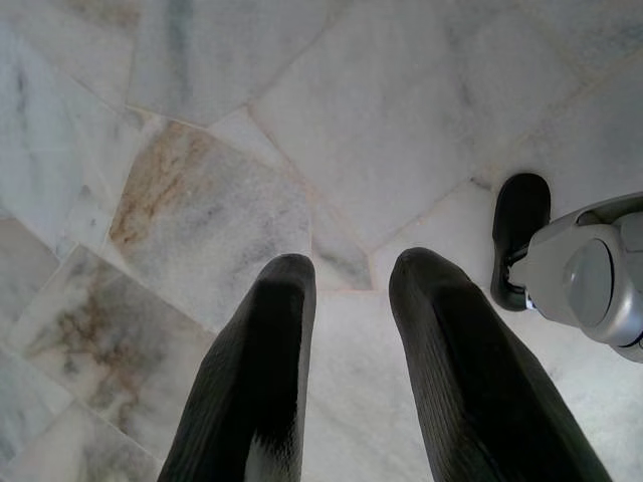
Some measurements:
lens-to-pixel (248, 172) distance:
71.3 cm
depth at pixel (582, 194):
58.9 cm
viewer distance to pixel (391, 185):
65.5 cm
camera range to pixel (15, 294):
91.4 cm
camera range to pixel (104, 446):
90.2 cm
